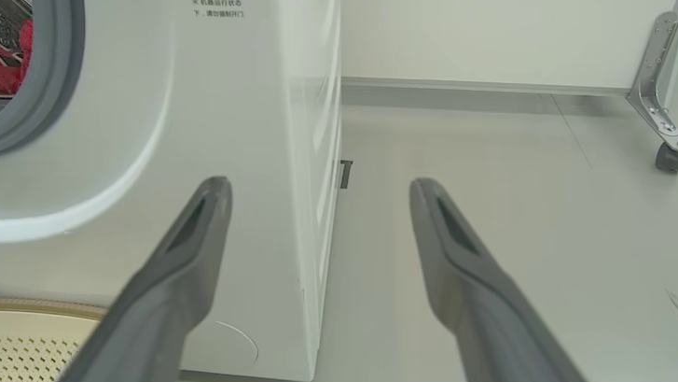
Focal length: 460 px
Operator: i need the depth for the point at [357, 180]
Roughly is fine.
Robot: 82 cm
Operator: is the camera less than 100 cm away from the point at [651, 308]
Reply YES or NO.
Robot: YES
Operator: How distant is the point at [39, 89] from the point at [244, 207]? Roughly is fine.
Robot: 16 cm
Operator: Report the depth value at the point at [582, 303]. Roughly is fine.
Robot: 61 cm
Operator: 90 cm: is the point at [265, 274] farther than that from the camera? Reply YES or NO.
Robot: NO
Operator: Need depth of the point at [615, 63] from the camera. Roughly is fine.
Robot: 92 cm
